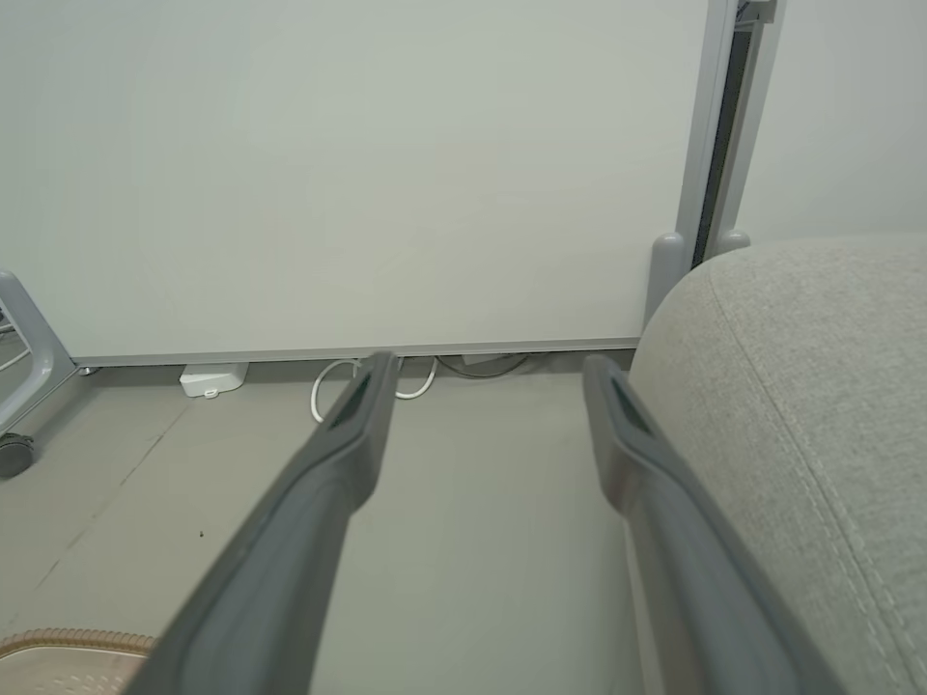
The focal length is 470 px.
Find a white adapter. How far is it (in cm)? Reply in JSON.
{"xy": [211, 379], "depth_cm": 77.7}
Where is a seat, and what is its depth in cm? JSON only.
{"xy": [922, 404], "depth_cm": 18.5}
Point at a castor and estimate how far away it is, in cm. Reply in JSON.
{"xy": [5, 457], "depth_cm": 64.6}
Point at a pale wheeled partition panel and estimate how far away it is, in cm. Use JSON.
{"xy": [314, 173], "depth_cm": 57.3}
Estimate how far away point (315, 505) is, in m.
0.07
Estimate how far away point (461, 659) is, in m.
0.44
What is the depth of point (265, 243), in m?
0.63
